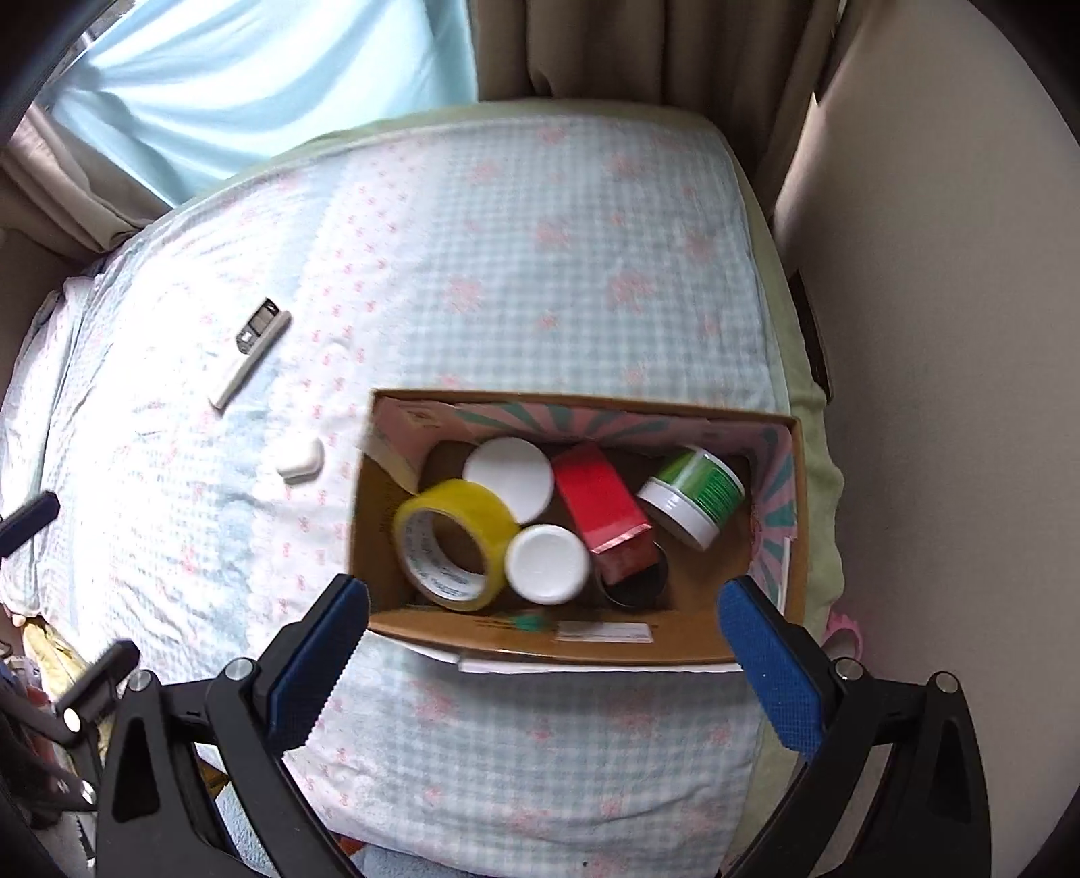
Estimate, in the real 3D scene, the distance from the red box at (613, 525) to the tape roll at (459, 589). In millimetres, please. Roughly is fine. 135
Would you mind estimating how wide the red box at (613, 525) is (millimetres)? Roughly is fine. 43
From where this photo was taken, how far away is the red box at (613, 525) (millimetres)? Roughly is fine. 262
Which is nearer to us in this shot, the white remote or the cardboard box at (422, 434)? cardboard box
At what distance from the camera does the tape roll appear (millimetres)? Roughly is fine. 312
